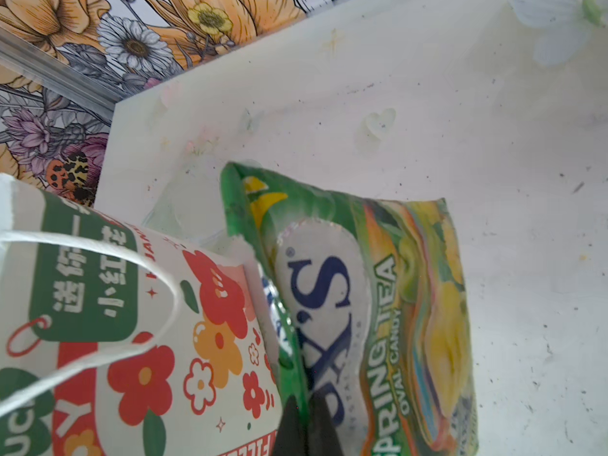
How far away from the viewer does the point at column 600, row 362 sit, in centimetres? approx. 22 centimetres
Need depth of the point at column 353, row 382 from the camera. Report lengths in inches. approx. 4 inches
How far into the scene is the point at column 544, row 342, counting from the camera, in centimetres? approx. 24 centimetres
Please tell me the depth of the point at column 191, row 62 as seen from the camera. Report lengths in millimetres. approx. 597 millimetres
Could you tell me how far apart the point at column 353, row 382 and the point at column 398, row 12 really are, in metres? approx. 0.40 metres
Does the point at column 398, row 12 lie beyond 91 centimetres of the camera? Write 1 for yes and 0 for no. 0
